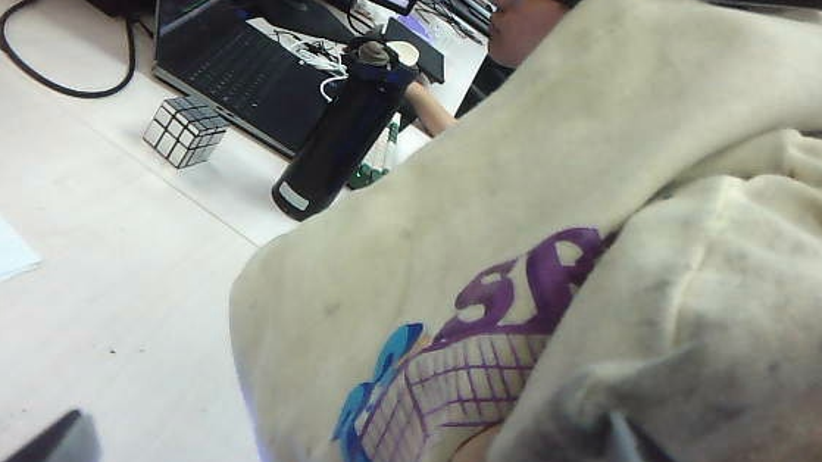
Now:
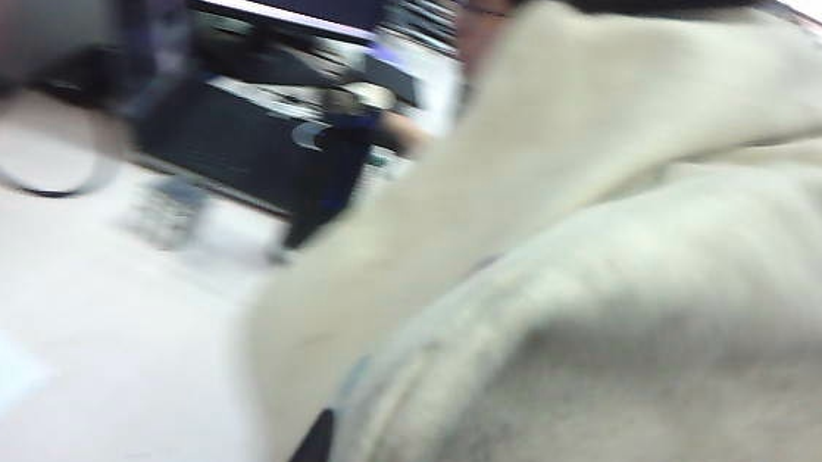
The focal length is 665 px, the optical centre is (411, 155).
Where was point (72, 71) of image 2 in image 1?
out of view
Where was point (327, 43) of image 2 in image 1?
[363, 4]
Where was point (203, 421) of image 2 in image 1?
[181, 334]
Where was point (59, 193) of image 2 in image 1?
[78, 92]
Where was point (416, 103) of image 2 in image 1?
[438, 78]
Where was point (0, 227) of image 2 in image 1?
[18, 112]
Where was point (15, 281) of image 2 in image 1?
[24, 166]
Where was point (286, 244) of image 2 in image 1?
[291, 187]
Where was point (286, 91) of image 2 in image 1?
[312, 42]
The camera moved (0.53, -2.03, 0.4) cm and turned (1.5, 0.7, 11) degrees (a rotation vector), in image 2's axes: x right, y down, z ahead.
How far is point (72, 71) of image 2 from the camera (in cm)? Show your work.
Same point in image 1: out of view, so can't triangulate
Estimated depth ≈ 101.0 cm
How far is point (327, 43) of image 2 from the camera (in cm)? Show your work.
Same point in image 1: (363, 4)
Lens distortion: small
Without the rotation = (363, 4) rotated by (-1.5, -0.7, -11) degrees = (329, 35)
Shift in y = 35 − 43 = -8 px, too small to triangulate
Estimated depth ≈ 202.7 cm
